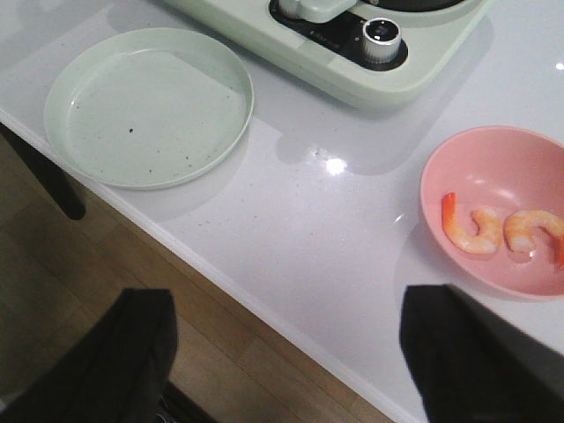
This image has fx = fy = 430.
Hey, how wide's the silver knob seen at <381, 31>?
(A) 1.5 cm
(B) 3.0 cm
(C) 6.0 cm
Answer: B
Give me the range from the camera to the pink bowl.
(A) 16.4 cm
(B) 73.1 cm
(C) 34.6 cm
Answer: C
